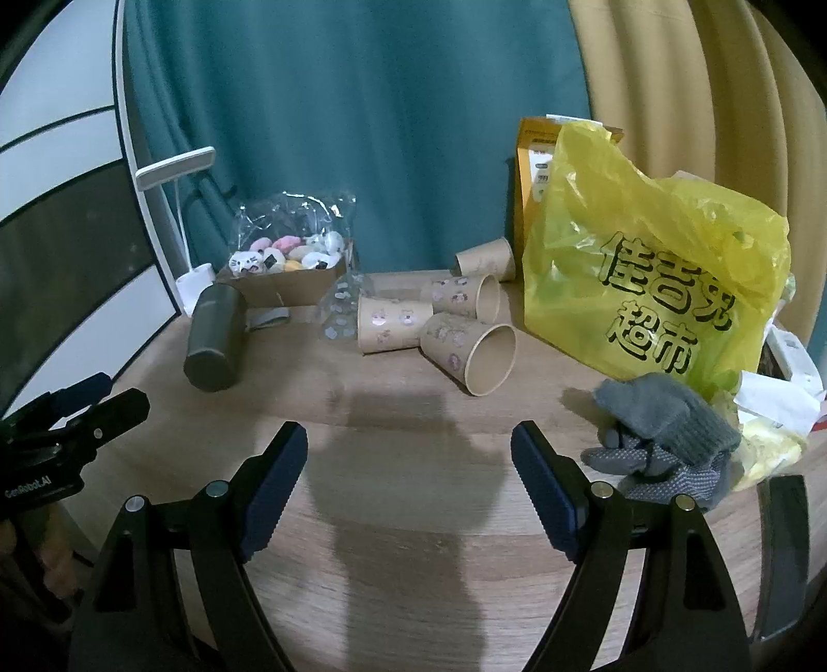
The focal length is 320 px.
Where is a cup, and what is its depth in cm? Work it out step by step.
Location: (486, 353)
Edges: (420, 347), (513, 364)
Size in the image = sqrt((513 - 420)**2 + (364 - 347)**2) = 95 px
Real size ~ 10.0 cm
Depth = focal length * real size / size in the image = 320 * 10.0 / 95 = 33.7 cm
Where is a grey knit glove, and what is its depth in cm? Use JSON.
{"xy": [673, 446], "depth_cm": 16.9}
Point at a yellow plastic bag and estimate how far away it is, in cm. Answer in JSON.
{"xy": [644, 274], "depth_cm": 25.5}
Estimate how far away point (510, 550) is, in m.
0.178
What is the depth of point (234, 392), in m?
0.350
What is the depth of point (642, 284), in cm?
25.7
